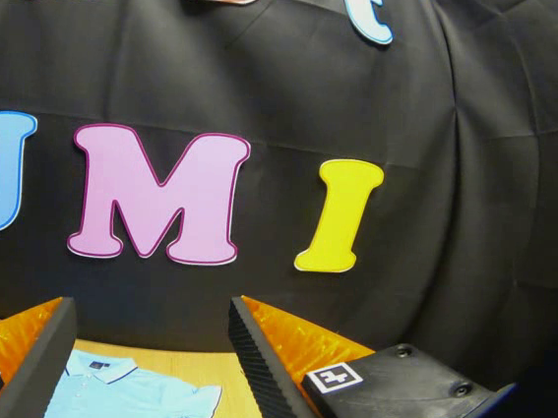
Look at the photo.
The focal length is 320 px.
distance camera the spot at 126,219 576 millimetres
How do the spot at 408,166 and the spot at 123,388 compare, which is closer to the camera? the spot at 123,388
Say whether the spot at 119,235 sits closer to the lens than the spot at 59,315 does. no
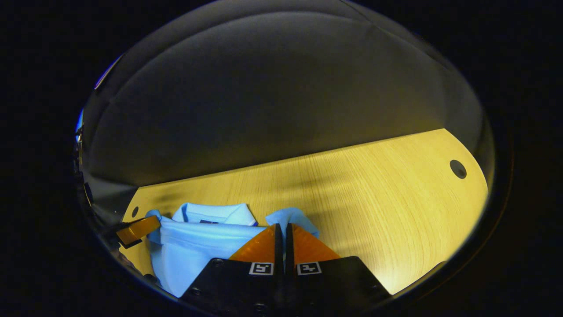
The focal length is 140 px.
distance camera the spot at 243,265 59 millimetres
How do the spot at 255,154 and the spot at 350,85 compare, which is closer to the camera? the spot at 350,85
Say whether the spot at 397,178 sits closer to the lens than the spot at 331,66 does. no
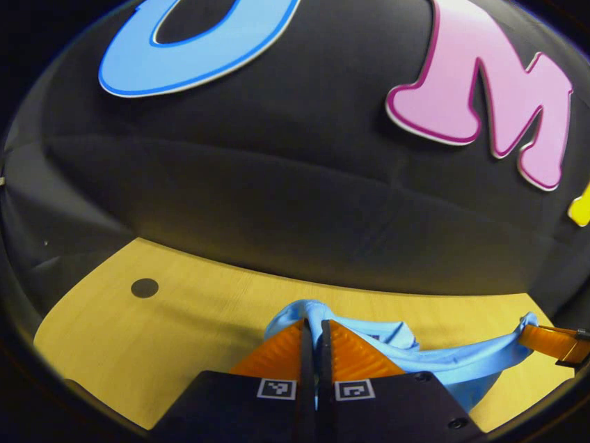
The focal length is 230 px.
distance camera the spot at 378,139 202 millimetres
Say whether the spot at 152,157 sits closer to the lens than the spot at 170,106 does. no
